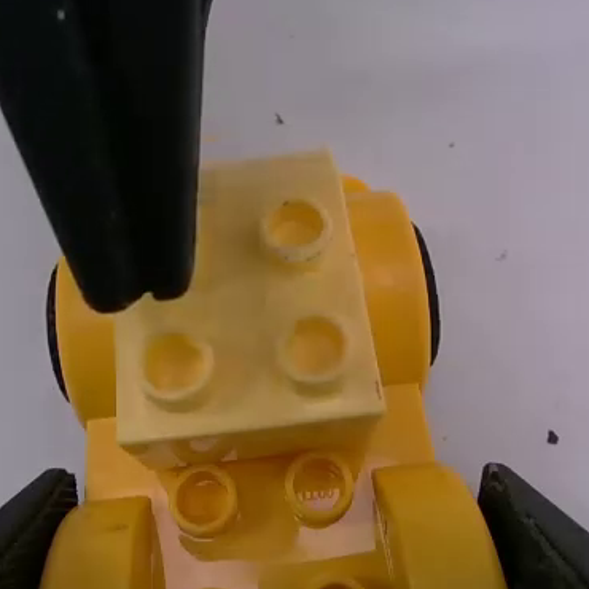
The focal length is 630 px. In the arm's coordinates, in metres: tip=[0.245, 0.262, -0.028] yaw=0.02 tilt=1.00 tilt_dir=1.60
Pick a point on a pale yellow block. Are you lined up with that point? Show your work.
Pale yellow block: pixel (237, 343)
Going straight down, the gripper lands at: (275, 505)
Offset right in the picture ≈ -0.004 m
Offset up in the picture ≈ 0.014 m
Picture right, in the arm's axes = (cos(yaw), sin(yaw)) = (cos(0.02), sin(0.02)) = (1.000, 0.020)
Picture up, in the arm's axes = (-sin(yaw), cos(yaw)) = (-0.020, 1.000)
Move = offset right × picture right + offset up × picture up = -0.004 × (1.000, 0.020) + 0.014 × (-0.020, 1.000) = (-0.004, 0.014) m
Goal = tip + move = (0.245, 0.262) + (-0.004, 0.014) = (0.241, 0.276) m
Length of the move = √((-0.004)² + 0.014²) = 0.015 m
Lined up (within 0.02 m)? 0.015 < 0.02, so yes
